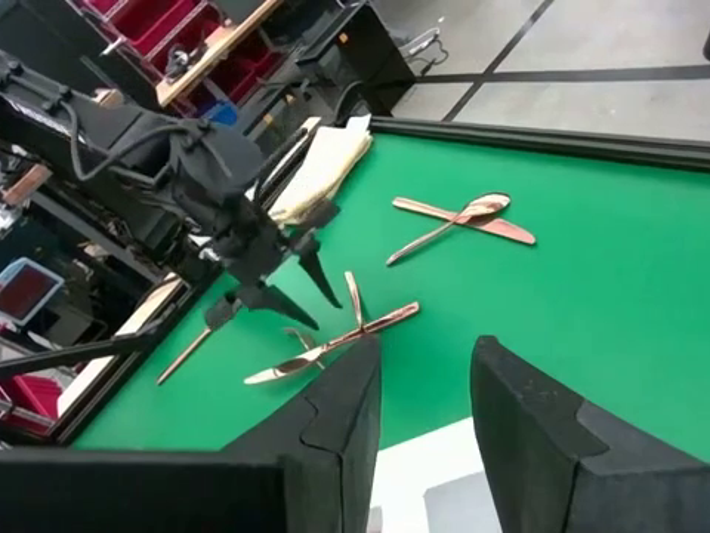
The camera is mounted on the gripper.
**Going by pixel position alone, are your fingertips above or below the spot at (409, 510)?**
The fingertips appear above the spot at (409, 510) in the image.

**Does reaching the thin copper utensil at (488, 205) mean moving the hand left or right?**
Right!

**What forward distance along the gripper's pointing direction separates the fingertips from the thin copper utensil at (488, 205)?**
Around 16.7 inches forward.

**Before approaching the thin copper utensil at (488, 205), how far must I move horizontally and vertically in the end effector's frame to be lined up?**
Shift 4.2 inches right and 2.5 inches down.

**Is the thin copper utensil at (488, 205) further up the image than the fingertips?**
Yes.

